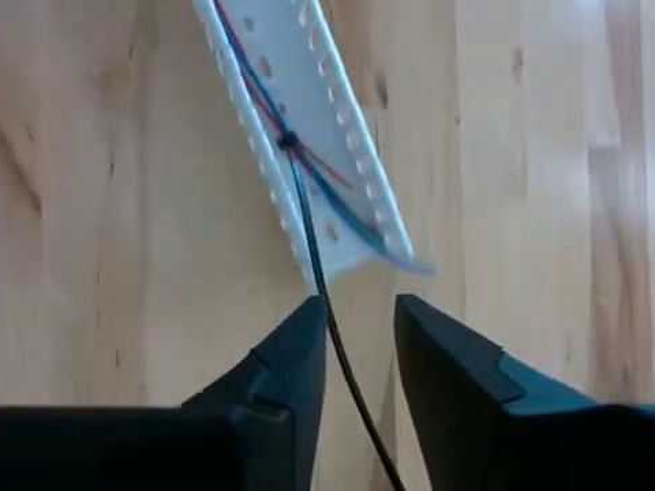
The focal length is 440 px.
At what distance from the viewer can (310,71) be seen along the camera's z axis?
0.245 m

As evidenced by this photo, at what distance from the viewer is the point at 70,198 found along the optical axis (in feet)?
0.733

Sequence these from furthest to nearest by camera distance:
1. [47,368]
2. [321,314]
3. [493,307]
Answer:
[493,307] → [47,368] → [321,314]

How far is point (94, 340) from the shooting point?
0.752 feet

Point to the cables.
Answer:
(289, 141)

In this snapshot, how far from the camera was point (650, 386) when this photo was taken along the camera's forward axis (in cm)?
30.5

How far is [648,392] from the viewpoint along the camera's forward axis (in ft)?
1.001

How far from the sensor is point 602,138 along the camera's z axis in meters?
0.287

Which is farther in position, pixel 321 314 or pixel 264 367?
pixel 321 314

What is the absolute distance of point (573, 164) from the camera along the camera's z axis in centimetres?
28.3

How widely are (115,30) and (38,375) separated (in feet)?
0.588

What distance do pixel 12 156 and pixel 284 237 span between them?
139 millimetres

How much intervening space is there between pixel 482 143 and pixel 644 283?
15.5 centimetres

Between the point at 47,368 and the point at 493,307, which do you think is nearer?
the point at 47,368

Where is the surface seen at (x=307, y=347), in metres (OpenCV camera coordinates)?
(-0.003, 0.017, 0.076)

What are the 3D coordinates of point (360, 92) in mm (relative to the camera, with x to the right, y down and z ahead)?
(19, -88, 253)

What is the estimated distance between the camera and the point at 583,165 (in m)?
0.285

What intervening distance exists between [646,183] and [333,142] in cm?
21.9
